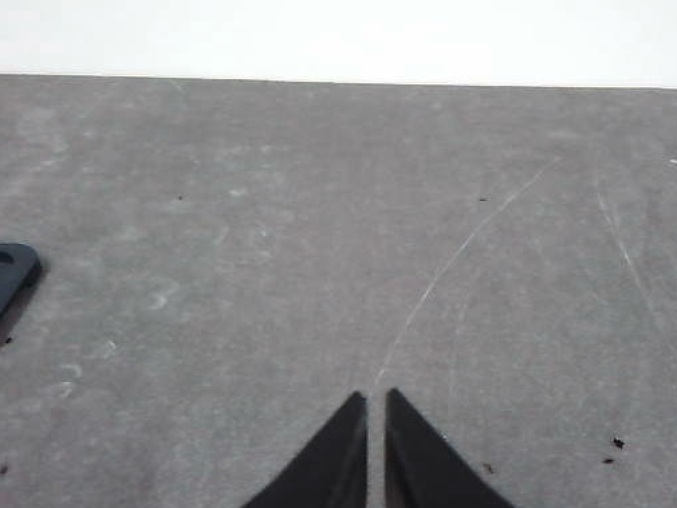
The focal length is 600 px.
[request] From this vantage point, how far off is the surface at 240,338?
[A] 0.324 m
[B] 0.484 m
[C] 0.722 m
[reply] [A]
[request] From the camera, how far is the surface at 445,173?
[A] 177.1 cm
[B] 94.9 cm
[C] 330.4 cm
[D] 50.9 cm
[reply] [D]
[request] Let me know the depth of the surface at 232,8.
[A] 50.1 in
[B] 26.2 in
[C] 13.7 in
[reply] [B]
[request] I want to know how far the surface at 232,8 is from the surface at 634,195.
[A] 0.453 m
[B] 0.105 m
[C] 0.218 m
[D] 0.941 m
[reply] [A]
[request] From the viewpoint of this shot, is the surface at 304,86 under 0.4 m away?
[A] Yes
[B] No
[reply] [B]
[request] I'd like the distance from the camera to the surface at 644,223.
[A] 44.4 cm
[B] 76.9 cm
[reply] [A]
